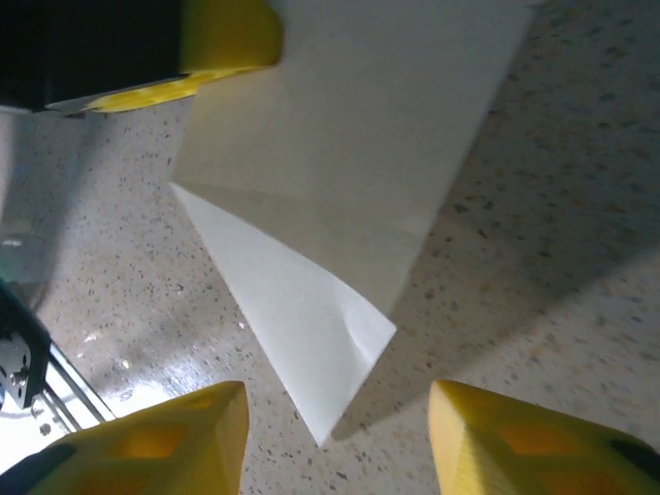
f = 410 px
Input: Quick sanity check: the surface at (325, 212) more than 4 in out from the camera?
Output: yes
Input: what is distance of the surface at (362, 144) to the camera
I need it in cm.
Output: around 15.6 cm
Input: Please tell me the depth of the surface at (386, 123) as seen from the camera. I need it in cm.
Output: around 15.3 cm
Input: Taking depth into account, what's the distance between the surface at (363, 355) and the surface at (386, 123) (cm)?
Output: around 9.4 cm
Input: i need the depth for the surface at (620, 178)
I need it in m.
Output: around 0.120 m
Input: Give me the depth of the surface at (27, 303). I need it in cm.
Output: around 35.2 cm
